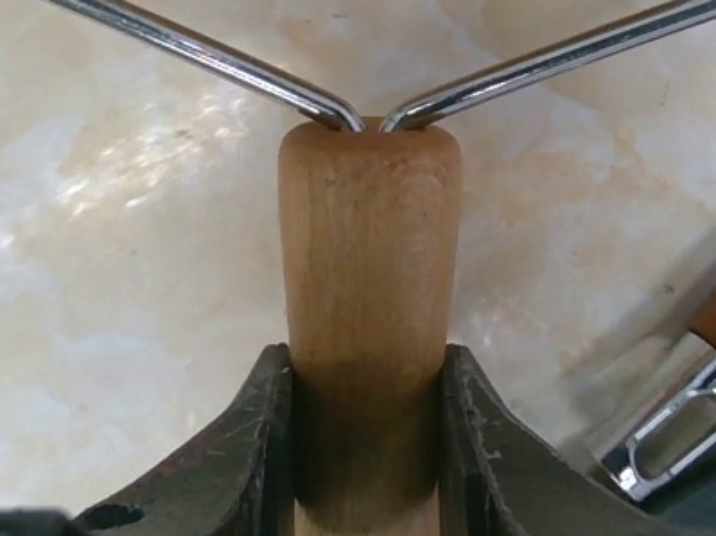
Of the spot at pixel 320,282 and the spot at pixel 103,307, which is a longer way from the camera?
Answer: I think the spot at pixel 103,307.
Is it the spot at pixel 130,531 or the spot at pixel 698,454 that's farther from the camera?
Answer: Probably the spot at pixel 698,454.
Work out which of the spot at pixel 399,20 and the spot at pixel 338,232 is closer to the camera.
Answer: The spot at pixel 338,232, I think.
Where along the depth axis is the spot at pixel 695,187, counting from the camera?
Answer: I'd estimate 172 mm.
